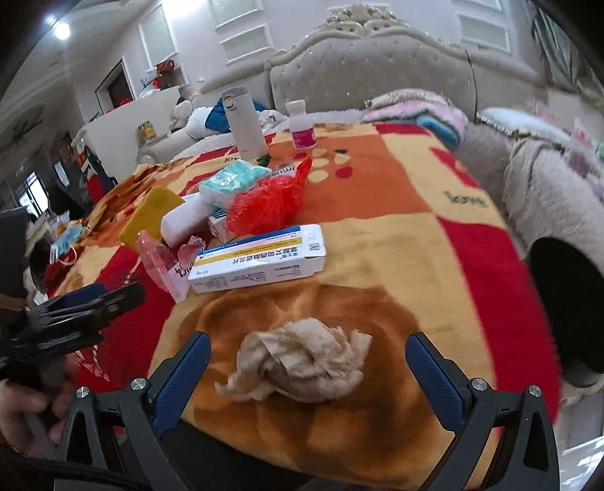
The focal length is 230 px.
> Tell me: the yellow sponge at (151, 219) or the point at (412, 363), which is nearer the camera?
The point at (412, 363).
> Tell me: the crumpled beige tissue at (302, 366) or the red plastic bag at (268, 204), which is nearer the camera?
The crumpled beige tissue.
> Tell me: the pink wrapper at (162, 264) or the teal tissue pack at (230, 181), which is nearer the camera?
The pink wrapper.
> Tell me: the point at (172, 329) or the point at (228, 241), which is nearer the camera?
The point at (172, 329).
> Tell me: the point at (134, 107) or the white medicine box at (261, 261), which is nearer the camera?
The white medicine box at (261, 261).
